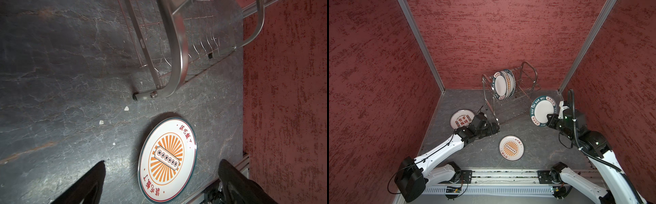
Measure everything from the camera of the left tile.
[request] Would a 70 millimetres advance of the TCP along its approach vector fall short of the sunburst plate located at (167, 158)?
[reply] yep
[request] Can you confirm the sunburst plate located at (167, 158) lies to the right of the end effector?
[reply] yep
